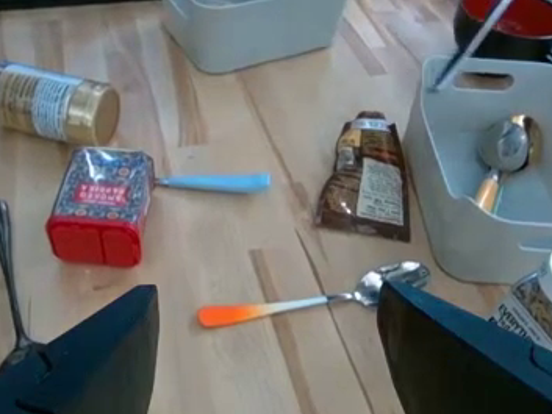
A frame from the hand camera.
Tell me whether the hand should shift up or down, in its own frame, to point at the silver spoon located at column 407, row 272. down
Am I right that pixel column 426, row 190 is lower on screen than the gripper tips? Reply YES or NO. NO
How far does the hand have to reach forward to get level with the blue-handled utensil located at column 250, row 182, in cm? 31.9 cm
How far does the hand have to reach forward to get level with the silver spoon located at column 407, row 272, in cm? 23.7 cm
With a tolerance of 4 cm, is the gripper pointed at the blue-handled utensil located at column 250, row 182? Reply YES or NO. NO
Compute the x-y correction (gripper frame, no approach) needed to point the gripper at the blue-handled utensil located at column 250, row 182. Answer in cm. right 0.5 cm, down 6.2 cm
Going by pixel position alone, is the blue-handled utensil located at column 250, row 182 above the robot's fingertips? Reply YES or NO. YES
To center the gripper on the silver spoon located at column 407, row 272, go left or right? right
